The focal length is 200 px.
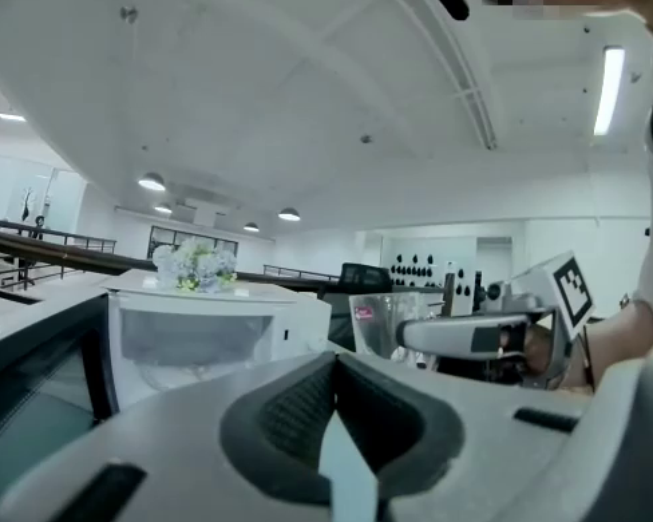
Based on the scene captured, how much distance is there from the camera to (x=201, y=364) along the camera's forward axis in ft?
1.452

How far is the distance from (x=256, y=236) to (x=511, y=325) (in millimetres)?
6344

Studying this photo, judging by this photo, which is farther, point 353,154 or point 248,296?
point 353,154

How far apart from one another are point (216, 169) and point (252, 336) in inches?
209.72

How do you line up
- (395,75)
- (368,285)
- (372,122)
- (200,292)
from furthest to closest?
(372,122), (395,75), (368,285), (200,292)

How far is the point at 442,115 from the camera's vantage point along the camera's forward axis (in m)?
2.345

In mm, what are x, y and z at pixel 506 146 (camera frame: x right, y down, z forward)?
(3021, -1918, 2359)

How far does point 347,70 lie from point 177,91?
99.84 inches

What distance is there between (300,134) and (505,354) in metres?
4.053

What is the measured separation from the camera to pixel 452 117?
90.60 inches

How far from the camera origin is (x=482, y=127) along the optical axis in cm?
219.9

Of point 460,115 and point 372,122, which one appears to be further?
point 372,122

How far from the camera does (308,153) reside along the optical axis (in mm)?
3874

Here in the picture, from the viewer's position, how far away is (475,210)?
2793mm

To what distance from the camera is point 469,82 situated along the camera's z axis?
153.5 cm

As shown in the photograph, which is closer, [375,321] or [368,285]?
[375,321]

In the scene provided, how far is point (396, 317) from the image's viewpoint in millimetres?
185

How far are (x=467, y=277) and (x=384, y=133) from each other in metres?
3.903

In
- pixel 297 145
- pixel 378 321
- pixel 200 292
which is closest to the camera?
pixel 378 321

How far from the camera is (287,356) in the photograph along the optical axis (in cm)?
42.6

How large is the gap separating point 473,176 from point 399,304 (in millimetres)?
3881

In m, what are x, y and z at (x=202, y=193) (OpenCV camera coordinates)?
(-3.732, -1.988, 5.373)

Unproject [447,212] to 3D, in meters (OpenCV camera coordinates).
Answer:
(2.134, -0.855, 3.140)
